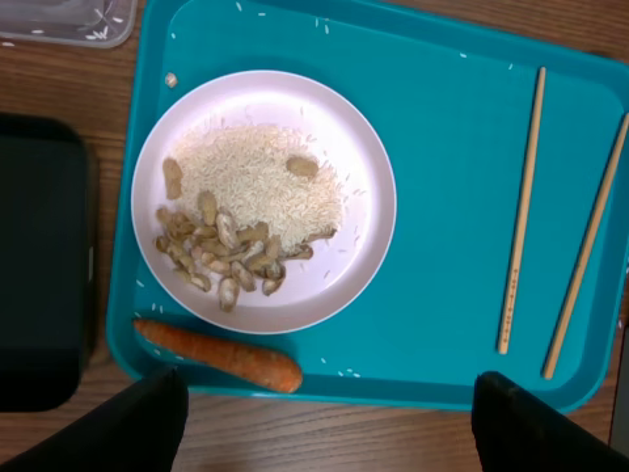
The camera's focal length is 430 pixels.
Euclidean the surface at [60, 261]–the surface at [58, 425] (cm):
12.3
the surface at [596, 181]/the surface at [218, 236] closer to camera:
surface at [218, 236]
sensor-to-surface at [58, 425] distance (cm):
31.9
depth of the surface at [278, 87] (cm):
30.3
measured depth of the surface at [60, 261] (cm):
30.6
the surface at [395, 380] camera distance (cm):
34.8
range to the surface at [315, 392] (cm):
32.7
